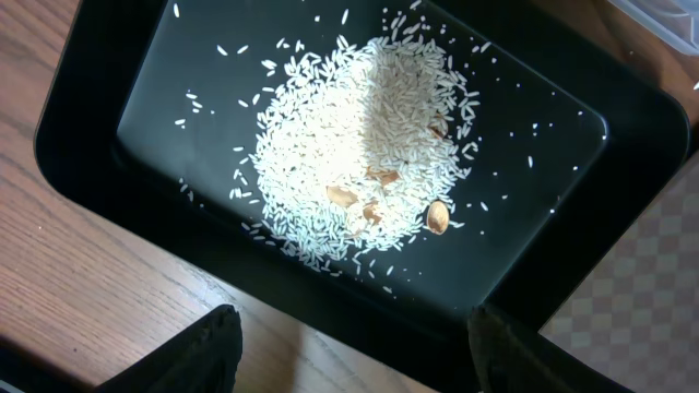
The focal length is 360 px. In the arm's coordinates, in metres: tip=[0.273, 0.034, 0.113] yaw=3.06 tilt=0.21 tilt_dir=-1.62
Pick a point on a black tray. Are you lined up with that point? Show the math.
Black tray: at (115, 153)
Going straight down, the gripper lands at: (352, 206)
Offset right in the picture ≈ -0.141 m
Offset up in the picture ≈ 0.029 m
Picture right, in the arm's axes = (cos(yaw), sin(yaw)) = (cos(3.06), sin(3.06)) = (-0.997, 0.082)
Picture up, in the arm's axes = (-sin(yaw), cos(yaw)) = (-0.082, -0.997)
Move = offset right × picture right + offset up × picture up = -0.141 × (-0.997, 0.082) + 0.029 × (-0.082, -0.997) = (0.138, -0.040) m
Target = tip + move = (0.273, 0.034) + (0.138, -0.040) = (0.411, -0.006) m
Length of the move = √(0.138² + (-0.040)²) = 0.144 m
Lined up (within 0.02 m)? 0.144 ≥ 0.02, so no
